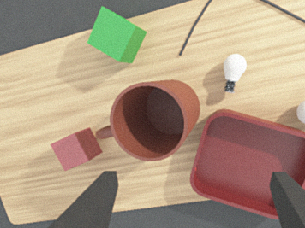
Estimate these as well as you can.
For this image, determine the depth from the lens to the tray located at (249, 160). About 310 mm
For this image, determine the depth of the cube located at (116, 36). About 295 mm
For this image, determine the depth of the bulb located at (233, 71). About 283 mm
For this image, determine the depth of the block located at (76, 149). About 333 mm
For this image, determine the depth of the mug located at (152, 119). About 337 mm
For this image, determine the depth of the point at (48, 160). About 393 mm
